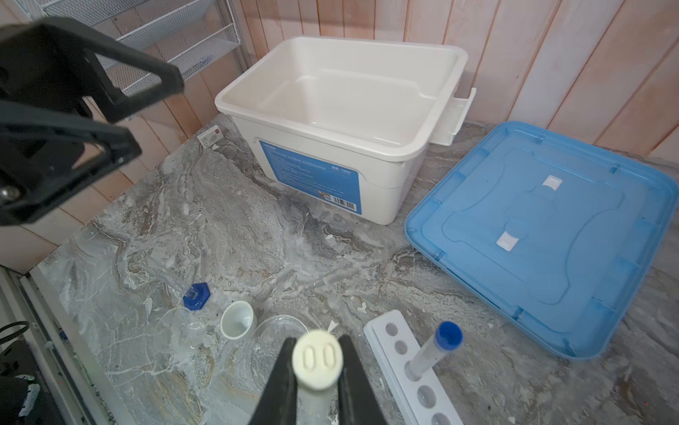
Between the white six-hole rack at <396, 338> and point <54, 372>, the one more in the foreground is the white six-hole rack at <396, 338>.
Between point <219, 150> and the blue-capped tube at <432, 354>, the one more in the foreground is the blue-capped tube at <432, 354>.
Between point <393, 400> and point <203, 204>, the one more in the foreground is point <393, 400>.
Between point <129, 269> and point <307, 324>, the one more in the foreground is point <307, 324>.
From the white six-hole rack at <396, 338> to the blue-capped tube at <432, 354> it is 9.2 centimetres.
Point <446, 302> sits 34.7 centimetres from the camera.
The real-world distance between point <54, 372> and point <307, 324> is approximately 37.7 centimetres.
